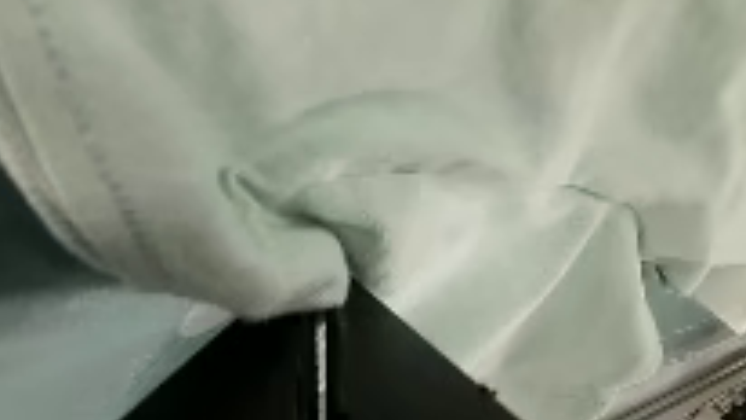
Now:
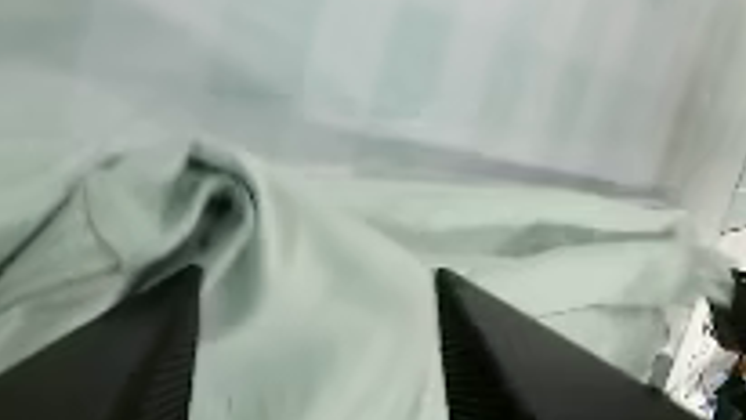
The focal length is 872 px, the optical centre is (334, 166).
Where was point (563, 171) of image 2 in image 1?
out of view
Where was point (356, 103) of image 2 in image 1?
out of view
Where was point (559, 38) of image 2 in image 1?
out of view
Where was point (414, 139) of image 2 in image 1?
out of view
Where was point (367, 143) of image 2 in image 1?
out of view
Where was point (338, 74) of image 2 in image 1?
out of view
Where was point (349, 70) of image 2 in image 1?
out of view
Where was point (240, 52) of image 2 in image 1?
out of view
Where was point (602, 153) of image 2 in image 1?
out of view
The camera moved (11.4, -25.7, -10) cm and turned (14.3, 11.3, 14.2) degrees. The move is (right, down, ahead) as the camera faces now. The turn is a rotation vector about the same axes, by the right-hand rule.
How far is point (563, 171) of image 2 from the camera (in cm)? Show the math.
Same point in image 1: out of view, so can't triangulate
Depth ≈ 44.5 cm
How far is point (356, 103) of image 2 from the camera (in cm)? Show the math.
Same point in image 1: out of view, so can't triangulate
Depth ≈ 28.2 cm
